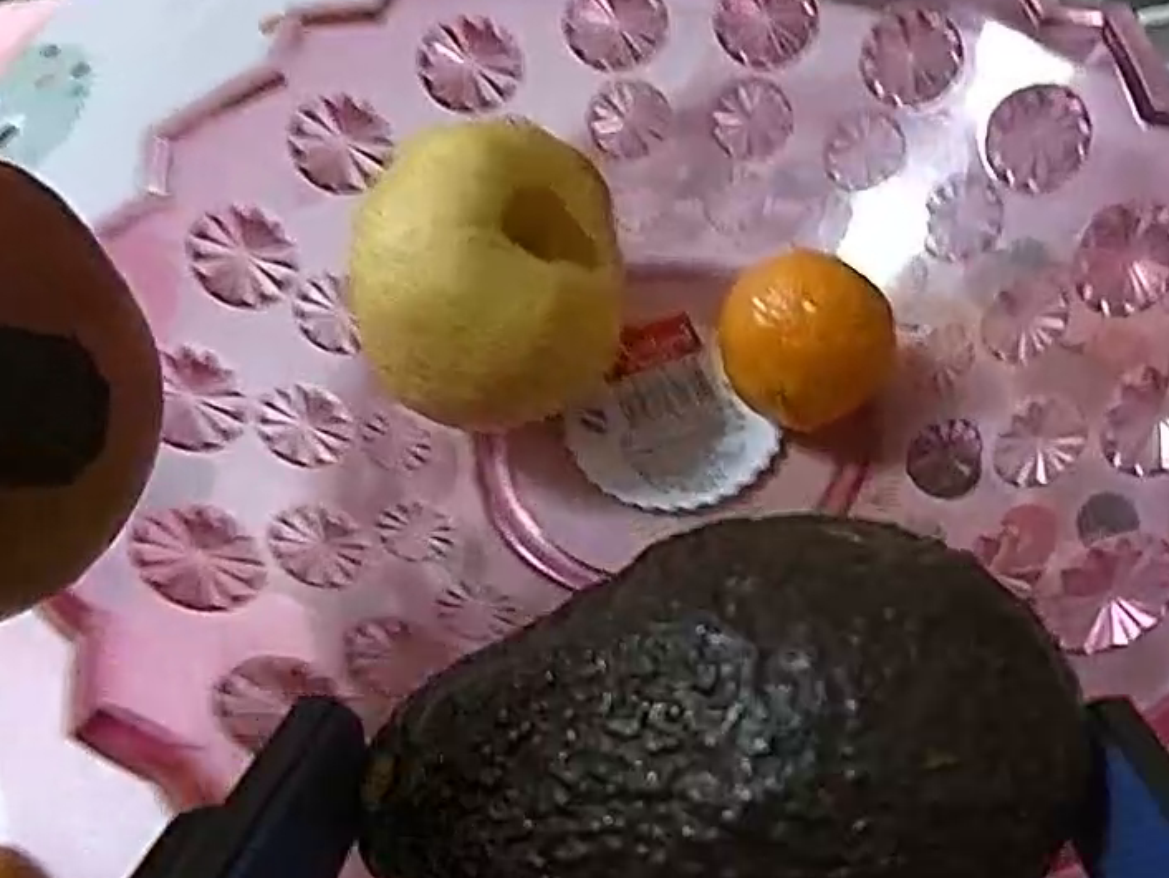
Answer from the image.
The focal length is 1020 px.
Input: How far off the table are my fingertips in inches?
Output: 3.4 in
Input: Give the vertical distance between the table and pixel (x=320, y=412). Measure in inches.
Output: 0.8 in
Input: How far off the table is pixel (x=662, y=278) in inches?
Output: 0.0 in
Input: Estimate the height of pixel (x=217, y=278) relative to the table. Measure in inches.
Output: 1.8 in
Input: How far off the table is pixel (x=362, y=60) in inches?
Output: 2.2 in
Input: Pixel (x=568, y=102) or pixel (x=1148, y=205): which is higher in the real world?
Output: pixel (x=1148, y=205)
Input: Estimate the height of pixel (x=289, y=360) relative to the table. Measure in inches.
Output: 1.1 in
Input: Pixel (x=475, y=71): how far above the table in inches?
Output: 1.7 in
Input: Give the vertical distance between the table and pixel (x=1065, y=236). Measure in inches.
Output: 1.4 in
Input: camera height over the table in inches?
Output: 8.5 in
